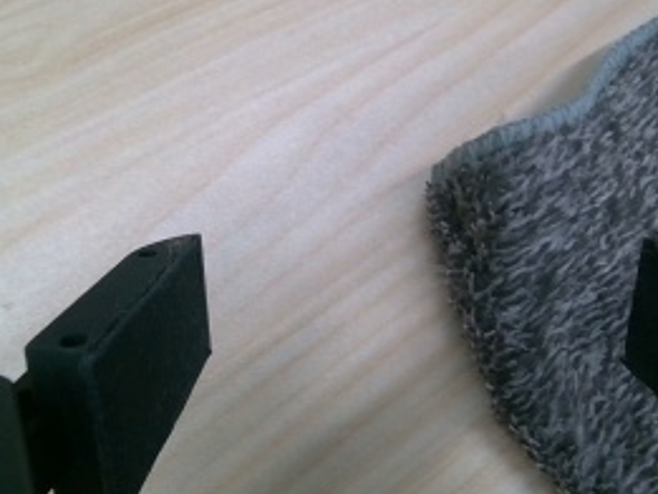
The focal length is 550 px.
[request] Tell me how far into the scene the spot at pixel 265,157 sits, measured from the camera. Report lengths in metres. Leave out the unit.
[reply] 0.144
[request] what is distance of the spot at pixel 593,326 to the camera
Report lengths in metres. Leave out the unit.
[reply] 0.126
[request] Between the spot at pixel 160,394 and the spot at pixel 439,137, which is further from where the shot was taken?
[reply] spot at pixel 439,137
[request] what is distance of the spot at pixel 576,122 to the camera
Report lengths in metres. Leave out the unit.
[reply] 0.141
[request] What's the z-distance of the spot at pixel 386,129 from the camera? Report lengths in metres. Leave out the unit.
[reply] 0.150
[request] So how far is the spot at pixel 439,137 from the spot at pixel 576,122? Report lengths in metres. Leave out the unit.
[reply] 0.036
